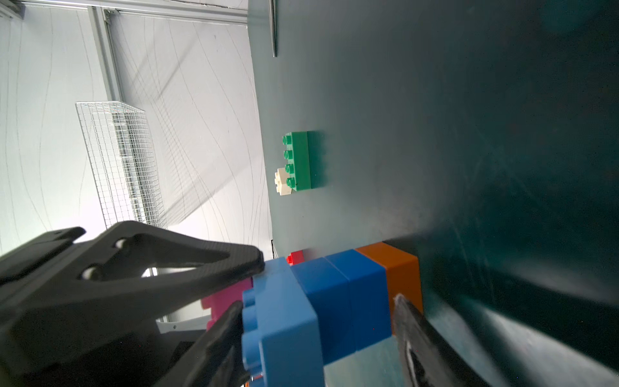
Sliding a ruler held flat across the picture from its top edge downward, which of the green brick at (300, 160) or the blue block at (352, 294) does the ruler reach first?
the green brick

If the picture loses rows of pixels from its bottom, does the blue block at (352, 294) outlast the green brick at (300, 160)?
no

